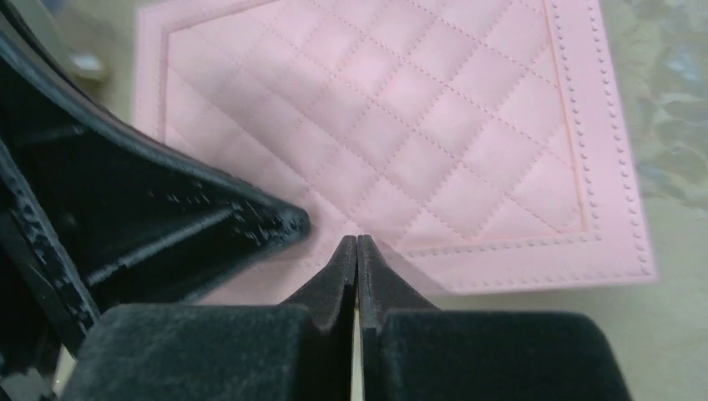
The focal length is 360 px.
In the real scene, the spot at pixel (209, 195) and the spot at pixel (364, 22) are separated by 103 mm, point to point.
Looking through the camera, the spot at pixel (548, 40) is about 136 mm away.
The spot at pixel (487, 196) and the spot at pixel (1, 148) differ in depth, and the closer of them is the spot at pixel (1, 148).
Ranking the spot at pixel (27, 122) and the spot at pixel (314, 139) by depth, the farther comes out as the spot at pixel (314, 139).
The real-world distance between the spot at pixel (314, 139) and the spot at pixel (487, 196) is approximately 77 mm.
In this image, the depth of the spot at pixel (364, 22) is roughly 162 mm.
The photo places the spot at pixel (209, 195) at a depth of 120 mm.
